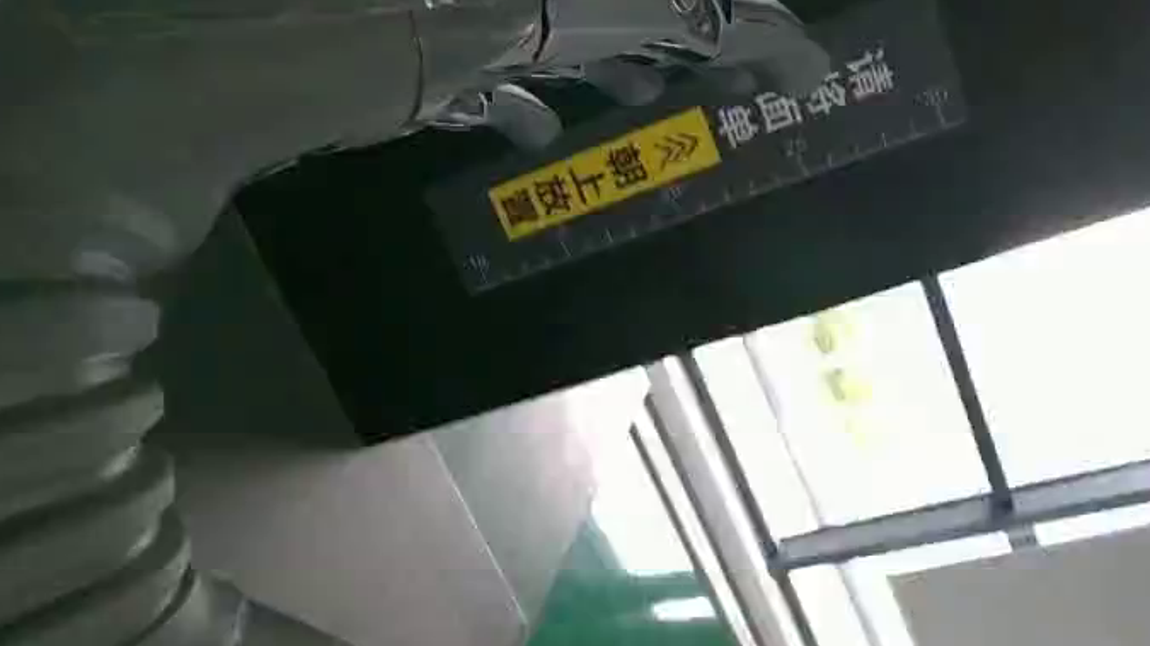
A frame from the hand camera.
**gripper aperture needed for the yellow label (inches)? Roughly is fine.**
1 inch

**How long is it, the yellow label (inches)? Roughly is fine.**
4 inches

